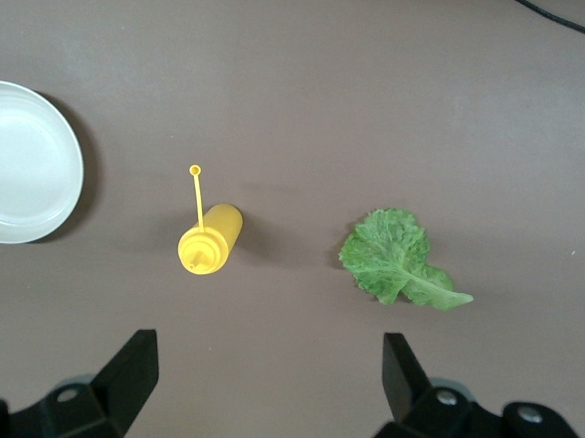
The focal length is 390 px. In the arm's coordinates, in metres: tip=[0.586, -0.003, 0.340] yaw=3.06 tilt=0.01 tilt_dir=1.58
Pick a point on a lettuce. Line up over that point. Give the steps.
Lettuce: pixel (386, 251)
Where the gripper would land: (287, 214)
Offset right in the picture ≈ 0.124 m
Offset up in the picture ≈ -0.048 m
Picture right, in the arm's axes = (cos(yaw), sin(yaw)) = (cos(3.06), sin(3.06)) = (-0.997, 0.082)
Picture up, in the arm's axes = (-sin(yaw), cos(yaw)) = (-0.082, -0.997)
Move = offset right × picture right + offset up × picture up = 0.124 × (-0.997, 0.082) + (-0.048) × (-0.082, -0.997) = (-0.120, 0.058) m
Target = tip + move = (0.586, -0.003) + (-0.120, 0.058) = (0.466, 0.055) m
Length of the move = √((-0.120)² + 0.058²) = 0.133 m
Lined up already (within 0.02 m)? 0.133 ≥ 0.02, so no
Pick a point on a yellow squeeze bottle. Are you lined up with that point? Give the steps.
Yellow squeeze bottle: pixel (204, 248)
Where the gripper would land: (287, 214)
Offset right in the picture ≈ -0.074 m
Offset up in the picture ≈ -0.006 m
Picture right, in the arm's axes = (cos(yaw), sin(yaw)) = (cos(3.06), sin(3.06)) = (-0.997, 0.082)
Picture up, in the arm's axes = (-sin(yaw), cos(yaw)) = (-0.082, -0.997)
Move = offset right × picture right + offset up × picture up = -0.074 × (-0.997, 0.082) + (-0.006) × (-0.082, -0.997) = (0.074, 0.000) m
Target = tip + move = (0.586, -0.003) + (0.074, 0.000) = (0.660, -0.003) m
Length of the move = √(0.074² + 0.000²) = 0.074 m
Lined up (within 0.02 m)? 0.074 ≥ 0.02, so no
